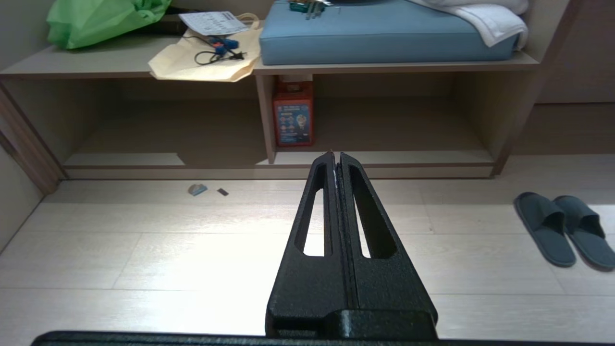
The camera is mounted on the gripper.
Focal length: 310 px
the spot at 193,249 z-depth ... 93.5 cm
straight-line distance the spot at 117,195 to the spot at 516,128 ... 137.3 cm
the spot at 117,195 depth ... 111.8 cm
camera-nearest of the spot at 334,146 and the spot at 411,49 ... the spot at 411,49
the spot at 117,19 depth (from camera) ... 101.6 cm
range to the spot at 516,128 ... 98.7 cm
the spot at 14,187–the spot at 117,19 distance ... 64.4 cm
